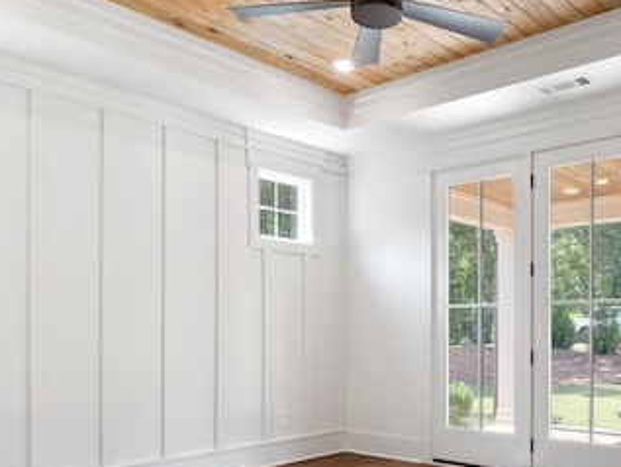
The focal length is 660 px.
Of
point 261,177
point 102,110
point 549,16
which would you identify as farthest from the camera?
point 261,177

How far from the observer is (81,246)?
4.46 m

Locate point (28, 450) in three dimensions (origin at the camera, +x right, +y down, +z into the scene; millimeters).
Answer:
(-1611, 1275, 4094)

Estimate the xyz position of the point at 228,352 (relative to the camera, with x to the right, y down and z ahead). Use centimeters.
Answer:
(-60, 90, 508)

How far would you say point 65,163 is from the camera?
447 centimetres

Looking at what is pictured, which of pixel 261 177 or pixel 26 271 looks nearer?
pixel 26 271

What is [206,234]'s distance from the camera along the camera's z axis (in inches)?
200

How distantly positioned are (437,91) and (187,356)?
101 inches

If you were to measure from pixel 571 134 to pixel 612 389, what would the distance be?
1.78 metres

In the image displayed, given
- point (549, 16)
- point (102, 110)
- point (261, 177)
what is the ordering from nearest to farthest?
point (549, 16)
point (102, 110)
point (261, 177)

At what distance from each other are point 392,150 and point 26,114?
2679 mm

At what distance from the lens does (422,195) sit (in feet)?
17.8

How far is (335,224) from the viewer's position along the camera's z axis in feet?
19.5

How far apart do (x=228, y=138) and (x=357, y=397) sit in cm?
240

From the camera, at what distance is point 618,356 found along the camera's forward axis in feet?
13.1

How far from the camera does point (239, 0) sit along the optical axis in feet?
12.9

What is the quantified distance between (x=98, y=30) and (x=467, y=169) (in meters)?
2.66

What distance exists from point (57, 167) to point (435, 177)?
2.69 meters

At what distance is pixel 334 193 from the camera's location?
19.6 ft

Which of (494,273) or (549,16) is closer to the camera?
(549,16)

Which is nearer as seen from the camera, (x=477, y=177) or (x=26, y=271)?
(x=26, y=271)

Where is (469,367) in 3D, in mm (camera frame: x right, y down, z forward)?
(1227, 1037, 4917)

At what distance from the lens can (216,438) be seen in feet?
16.2
